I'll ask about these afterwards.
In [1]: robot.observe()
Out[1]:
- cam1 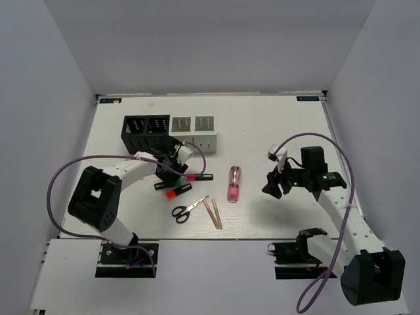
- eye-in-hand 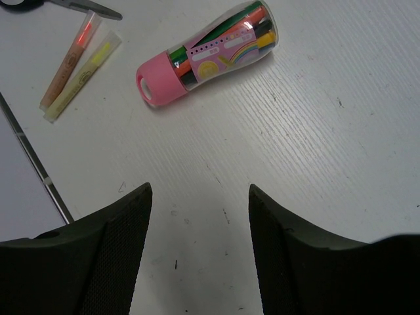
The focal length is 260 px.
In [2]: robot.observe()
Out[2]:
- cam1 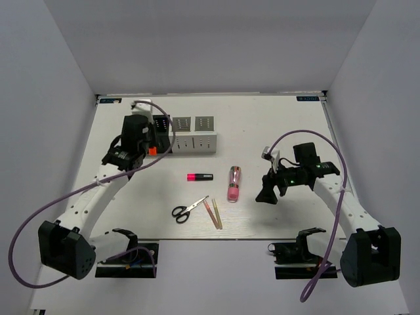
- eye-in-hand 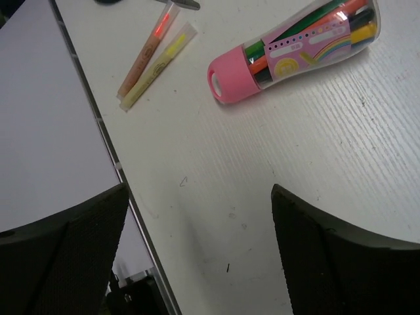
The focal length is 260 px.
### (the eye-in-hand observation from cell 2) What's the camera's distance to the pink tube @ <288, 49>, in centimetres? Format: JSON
{"value_cm": 19.3}

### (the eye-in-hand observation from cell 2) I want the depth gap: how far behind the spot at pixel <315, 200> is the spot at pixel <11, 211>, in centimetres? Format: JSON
{"value_cm": 15.2}

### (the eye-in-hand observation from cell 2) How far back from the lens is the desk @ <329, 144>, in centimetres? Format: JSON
{"value_cm": 21.9}

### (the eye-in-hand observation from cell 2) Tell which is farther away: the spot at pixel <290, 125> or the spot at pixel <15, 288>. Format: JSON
{"value": "spot at pixel <290, 125>"}

